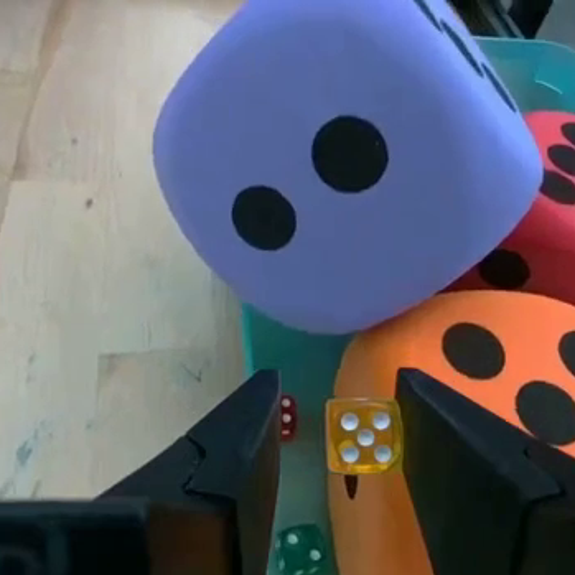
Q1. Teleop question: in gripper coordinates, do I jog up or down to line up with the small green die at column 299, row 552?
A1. down

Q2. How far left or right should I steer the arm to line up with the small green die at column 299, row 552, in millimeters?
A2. left: 6 mm

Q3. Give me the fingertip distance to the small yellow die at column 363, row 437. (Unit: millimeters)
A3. 12 mm

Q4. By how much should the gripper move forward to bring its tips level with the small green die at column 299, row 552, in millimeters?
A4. 40 mm

